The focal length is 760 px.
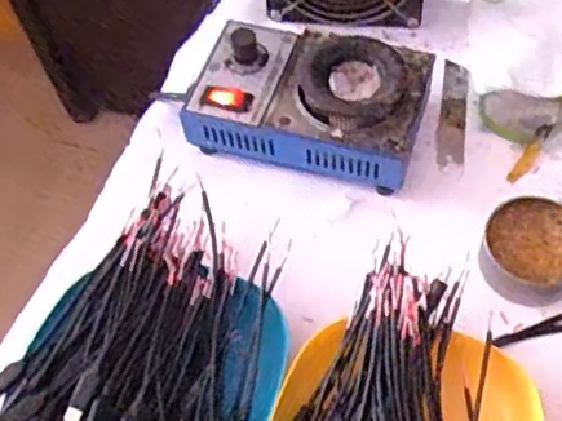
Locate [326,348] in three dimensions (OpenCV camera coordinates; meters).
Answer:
(0.025, 0.075, 0.412)

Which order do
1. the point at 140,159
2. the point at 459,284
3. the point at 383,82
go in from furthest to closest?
the point at 140,159 → the point at 383,82 → the point at 459,284

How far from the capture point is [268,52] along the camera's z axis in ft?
1.73

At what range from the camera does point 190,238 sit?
450 millimetres

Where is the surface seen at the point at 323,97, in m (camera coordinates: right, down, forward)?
(0.028, -0.072, 0.488)

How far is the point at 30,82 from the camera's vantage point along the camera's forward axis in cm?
136.5

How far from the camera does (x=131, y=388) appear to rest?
40.2 cm

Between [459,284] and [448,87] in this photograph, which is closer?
[459,284]

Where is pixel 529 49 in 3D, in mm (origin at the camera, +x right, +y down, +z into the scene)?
(183, -119, 551)

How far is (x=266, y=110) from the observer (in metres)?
0.50

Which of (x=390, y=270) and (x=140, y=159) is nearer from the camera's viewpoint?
(x=390, y=270)

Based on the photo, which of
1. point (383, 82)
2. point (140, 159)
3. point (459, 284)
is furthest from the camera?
point (140, 159)

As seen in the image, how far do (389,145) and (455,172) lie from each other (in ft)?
0.20

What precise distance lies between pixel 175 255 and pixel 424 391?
16.1 centimetres

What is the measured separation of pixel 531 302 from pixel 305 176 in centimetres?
16.5

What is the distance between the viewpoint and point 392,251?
424mm

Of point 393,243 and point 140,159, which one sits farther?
point 140,159

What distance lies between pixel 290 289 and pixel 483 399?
0.482 feet

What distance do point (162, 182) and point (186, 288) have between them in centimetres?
6.7

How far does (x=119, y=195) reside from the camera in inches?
20.81

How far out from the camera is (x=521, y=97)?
0.54 m

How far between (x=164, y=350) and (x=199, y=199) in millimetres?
93

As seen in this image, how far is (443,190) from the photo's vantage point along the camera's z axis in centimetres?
50.3
